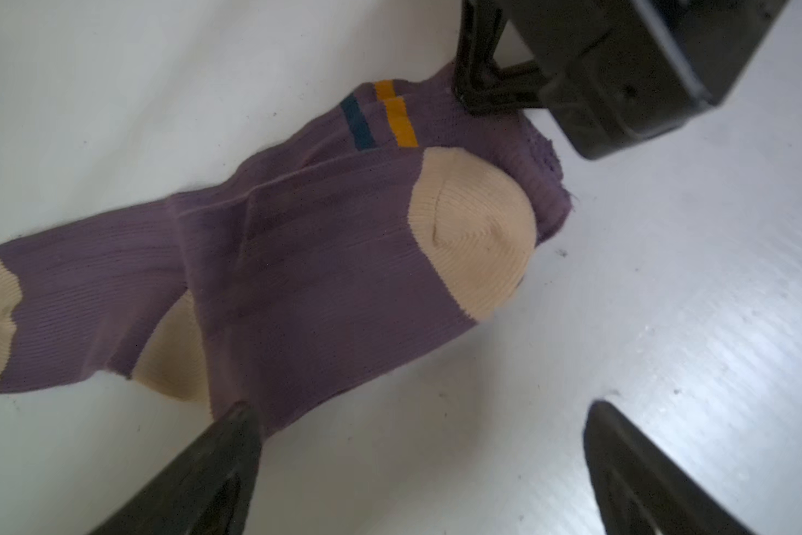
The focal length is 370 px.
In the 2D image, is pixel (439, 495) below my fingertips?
Yes.
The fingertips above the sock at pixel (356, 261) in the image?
No.
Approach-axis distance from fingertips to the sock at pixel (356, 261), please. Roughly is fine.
7 cm.
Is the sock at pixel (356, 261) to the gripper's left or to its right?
Pretty sure it's left.
